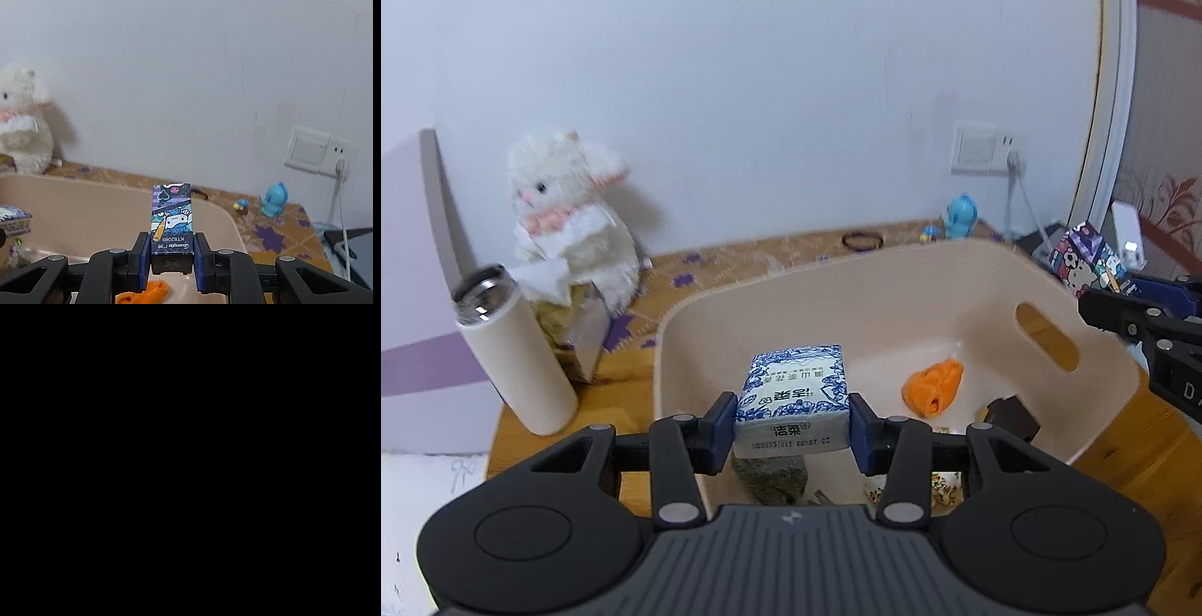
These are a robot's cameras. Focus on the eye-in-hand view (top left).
Q: delta depth pixel 363,235 vs the small cartoon-printed box at pixel 172,220?
A: 0.441 m
Q: camera to pixel 56,221 distance pls
A: 0.328 m
Q: How much distance separates the camera from pixel 73,202?
A: 0.322 m
Q: Tell me whether pixel 167,92 is closer to the camera than pixel 72,187.
A: no
